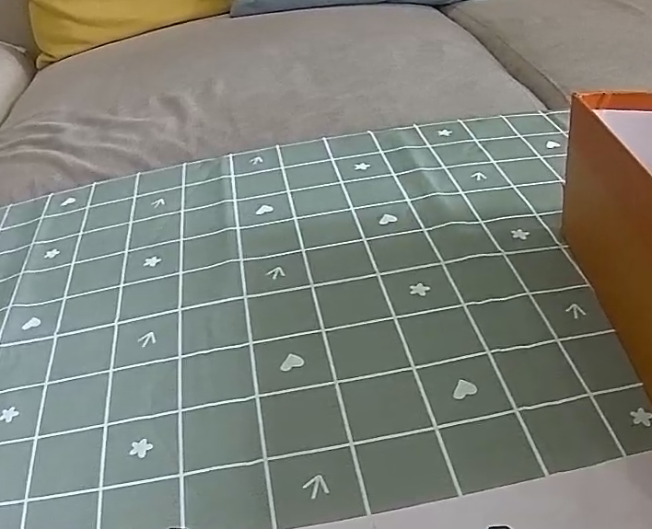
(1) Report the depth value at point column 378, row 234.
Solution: roughly 53.2cm
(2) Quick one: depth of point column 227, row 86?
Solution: roughly 83.6cm
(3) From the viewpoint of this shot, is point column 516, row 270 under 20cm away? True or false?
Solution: false
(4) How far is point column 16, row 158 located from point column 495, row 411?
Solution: roughly 65.6cm
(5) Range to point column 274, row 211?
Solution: roughly 58.0cm
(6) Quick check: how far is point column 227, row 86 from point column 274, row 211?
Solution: roughly 32.2cm
